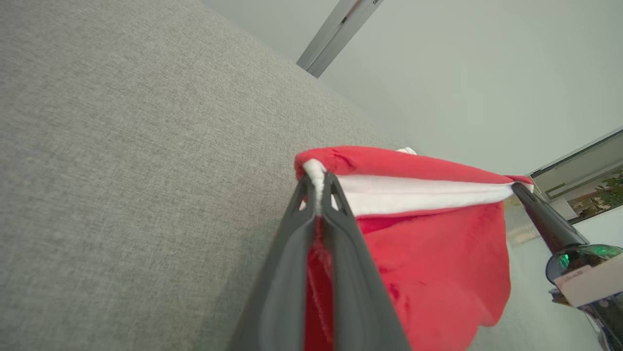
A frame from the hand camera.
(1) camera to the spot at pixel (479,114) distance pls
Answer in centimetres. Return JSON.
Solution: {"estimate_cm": 76.1}
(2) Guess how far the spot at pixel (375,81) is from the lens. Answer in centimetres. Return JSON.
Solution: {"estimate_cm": 67.5}
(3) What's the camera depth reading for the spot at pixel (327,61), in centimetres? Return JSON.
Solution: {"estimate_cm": 63.3}
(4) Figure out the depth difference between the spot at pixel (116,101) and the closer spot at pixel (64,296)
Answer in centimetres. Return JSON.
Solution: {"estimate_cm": 5.1}
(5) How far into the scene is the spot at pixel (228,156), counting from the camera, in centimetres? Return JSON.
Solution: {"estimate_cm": 16.5}
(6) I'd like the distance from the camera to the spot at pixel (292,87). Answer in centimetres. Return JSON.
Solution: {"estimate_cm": 27.9}
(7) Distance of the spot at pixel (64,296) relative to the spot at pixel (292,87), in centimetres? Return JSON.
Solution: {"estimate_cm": 25.2}
